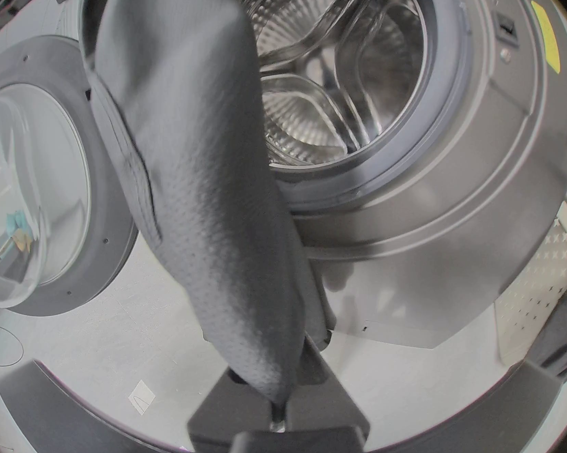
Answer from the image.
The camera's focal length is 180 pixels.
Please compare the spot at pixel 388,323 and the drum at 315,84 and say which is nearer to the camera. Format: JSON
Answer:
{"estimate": "spot at pixel 388,323"}
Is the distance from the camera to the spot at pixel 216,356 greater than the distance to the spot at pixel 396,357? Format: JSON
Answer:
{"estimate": true}
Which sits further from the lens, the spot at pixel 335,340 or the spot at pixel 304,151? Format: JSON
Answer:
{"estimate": "spot at pixel 304,151"}
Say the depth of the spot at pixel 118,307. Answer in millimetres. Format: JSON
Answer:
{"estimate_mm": 443}
